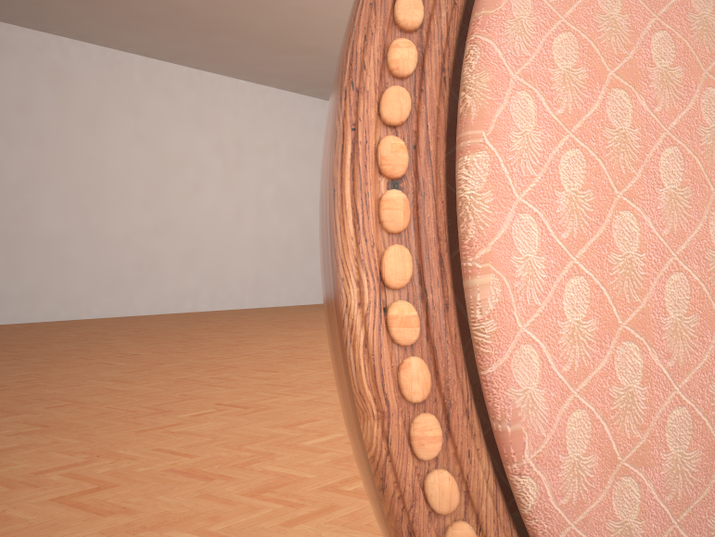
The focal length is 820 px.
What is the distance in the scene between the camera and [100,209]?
11937 millimetres

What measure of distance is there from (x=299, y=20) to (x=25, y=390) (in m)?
7.35

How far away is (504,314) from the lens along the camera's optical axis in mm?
205

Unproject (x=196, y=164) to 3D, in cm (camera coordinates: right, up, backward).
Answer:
(-266, 171, -1343)

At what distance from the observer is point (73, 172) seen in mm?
11576

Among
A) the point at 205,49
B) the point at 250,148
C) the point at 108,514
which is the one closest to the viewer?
the point at 108,514

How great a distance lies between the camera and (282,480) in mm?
2792

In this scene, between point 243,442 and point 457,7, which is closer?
point 457,7

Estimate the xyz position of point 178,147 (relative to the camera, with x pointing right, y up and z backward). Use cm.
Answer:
(-288, 194, -1313)

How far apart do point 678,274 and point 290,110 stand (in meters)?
15.5

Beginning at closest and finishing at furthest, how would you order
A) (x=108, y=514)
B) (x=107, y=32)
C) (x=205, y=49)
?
(x=108, y=514) → (x=107, y=32) → (x=205, y=49)

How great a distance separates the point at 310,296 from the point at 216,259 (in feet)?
8.32

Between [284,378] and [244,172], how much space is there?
31.0 feet

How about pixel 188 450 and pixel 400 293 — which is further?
pixel 188 450

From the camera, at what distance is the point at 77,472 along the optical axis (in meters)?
2.91

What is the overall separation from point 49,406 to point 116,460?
4.60 ft

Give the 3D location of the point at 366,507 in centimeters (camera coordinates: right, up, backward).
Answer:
(3, -72, -248)

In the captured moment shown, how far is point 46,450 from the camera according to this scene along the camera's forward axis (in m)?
3.27

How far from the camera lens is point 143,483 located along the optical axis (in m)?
2.76

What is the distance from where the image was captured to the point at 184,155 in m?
13.2

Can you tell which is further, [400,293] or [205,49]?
[205,49]

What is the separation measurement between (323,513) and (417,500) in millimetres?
2318

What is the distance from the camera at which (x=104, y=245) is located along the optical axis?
12.0 meters
